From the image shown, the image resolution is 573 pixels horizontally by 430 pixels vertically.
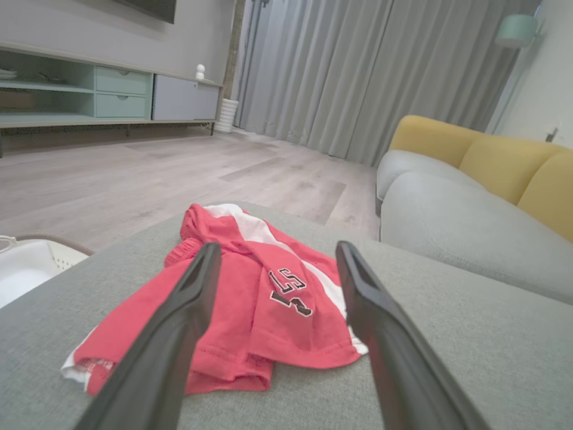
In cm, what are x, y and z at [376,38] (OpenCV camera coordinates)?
(99.1, -193.7, 327.4)

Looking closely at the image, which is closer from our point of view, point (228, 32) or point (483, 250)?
point (483, 250)

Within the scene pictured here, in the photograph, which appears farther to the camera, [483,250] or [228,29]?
[228,29]

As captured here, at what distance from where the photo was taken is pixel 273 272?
0.805 ft

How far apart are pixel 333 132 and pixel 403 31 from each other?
4.121ft

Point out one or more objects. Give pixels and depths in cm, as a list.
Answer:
- low TV cabinet [73, 89]: 154.2 cm
- garment [276, 322]: 20.9 cm

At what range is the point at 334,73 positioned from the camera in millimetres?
3488

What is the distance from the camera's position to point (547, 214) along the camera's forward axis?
1.23m

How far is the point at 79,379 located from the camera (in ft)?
0.56

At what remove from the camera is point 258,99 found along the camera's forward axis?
12.437ft

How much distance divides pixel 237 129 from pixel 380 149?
1.79 meters

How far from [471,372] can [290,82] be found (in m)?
3.84

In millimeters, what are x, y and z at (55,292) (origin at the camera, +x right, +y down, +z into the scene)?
(-203, 68, 240)

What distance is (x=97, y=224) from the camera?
3.271 ft

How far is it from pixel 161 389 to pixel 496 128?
3.65 meters

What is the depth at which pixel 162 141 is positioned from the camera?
7.453ft

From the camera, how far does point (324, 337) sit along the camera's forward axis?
229 mm

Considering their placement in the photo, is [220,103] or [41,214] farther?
[220,103]
